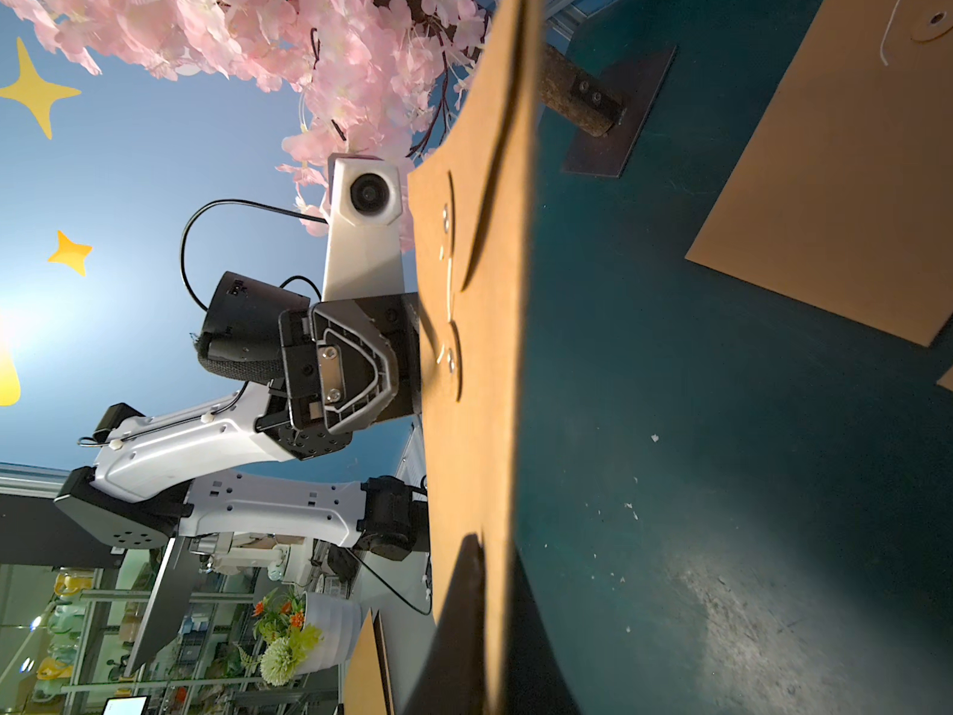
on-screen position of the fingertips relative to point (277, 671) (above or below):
above
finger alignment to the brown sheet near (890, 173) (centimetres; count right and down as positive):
25.0, -5.6
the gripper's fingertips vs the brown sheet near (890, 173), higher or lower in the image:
lower
